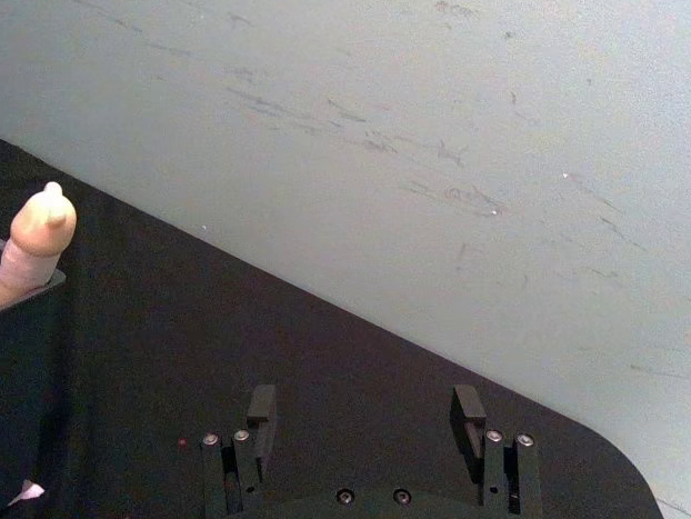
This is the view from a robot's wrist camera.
Operator: Who is nearer to the camera, the spot at column 287, row 83 or the spot at column 297, row 392?
Robot: Between the spot at column 287, row 83 and the spot at column 297, row 392, the one that comes first in depth is the spot at column 297, row 392.
Operator: Looking at this photo, what's the depth of the spot at column 464, row 185 (cm)? A rough figure will do.
Robot: The camera sees the spot at column 464, row 185 at a depth of 39 cm.
Operator: which one is more distant the spot at column 134, row 378 or the spot at column 414, row 212
Robot: Of the spot at column 134, row 378 and the spot at column 414, row 212, the more remote from the camera is the spot at column 414, row 212.
